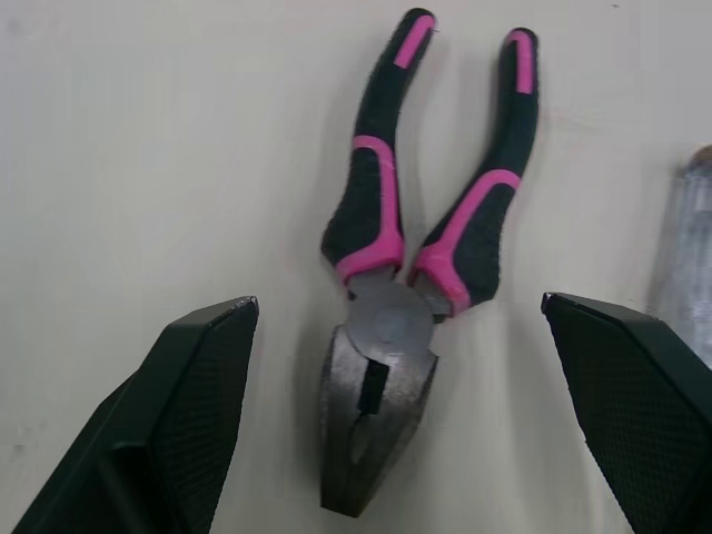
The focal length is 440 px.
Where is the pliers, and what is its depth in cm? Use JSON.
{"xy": [379, 364], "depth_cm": 10.2}
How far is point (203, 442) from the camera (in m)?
0.068
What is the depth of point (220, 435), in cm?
7.6
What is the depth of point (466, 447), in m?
0.107
